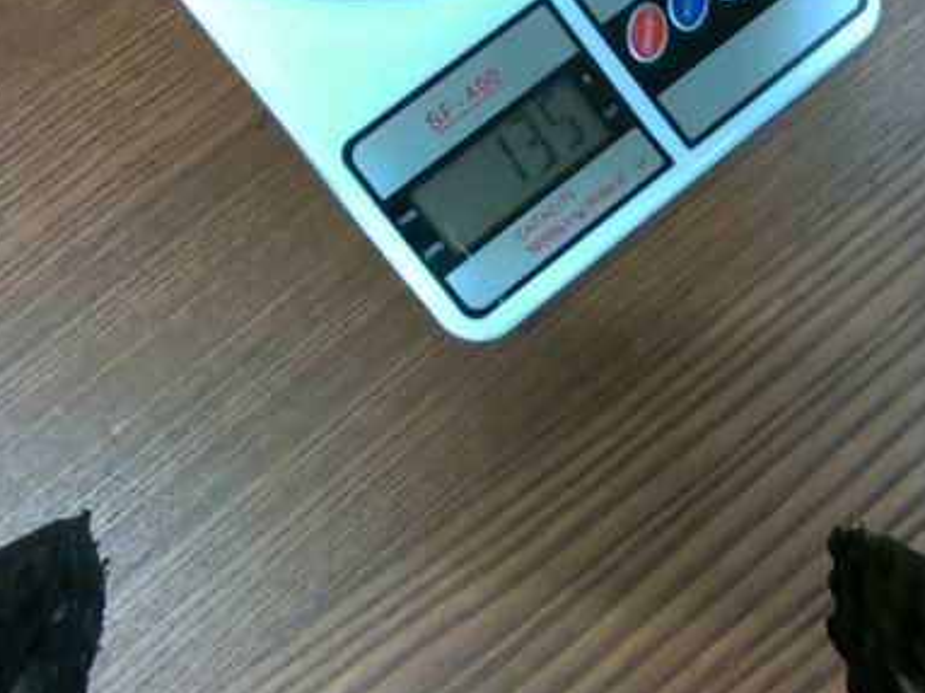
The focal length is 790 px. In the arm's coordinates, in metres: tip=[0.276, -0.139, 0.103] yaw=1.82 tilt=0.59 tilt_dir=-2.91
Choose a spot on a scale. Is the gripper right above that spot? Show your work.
Scale: pixel (513, 44)
Going straight down, the gripper lands at: (476, 474)
Gap right in the image ≈ 0.008 m
Gap up in the image ≈ 0.109 m
Image right, in the arm's axes = (cos(yaw), sin(yaw)) = (cos(1.82), sin(1.82)) = (-0.247, 0.969)
Image up, in the arm's axes = (-sin(yaw), cos(yaw)) = (-0.969, -0.247)
Move = gap right × image right + gap up × image up = 0.008 × (-0.247, 0.969) + 0.109 × (-0.969, -0.247) = (-0.108, -0.019) m
New position = tip + move = (0.276, -0.139) + (-0.108, -0.019) = (0.168, -0.158) m
Distance to move = √((-0.108)² + (-0.019)²) = 0.110 m
Lined up (within 0.02 m)? 0.110 ≥ 0.02, so no
